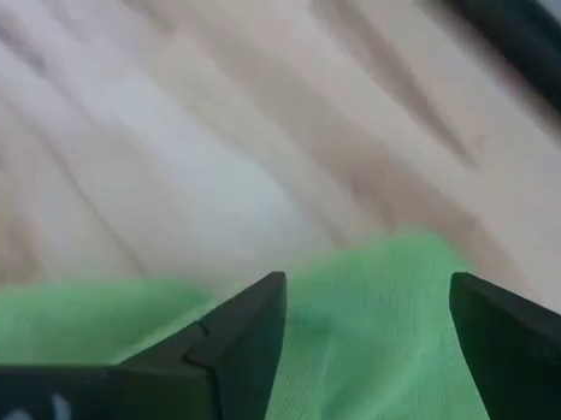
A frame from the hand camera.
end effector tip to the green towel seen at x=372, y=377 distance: 2 inches.
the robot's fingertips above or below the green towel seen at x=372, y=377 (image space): Above.
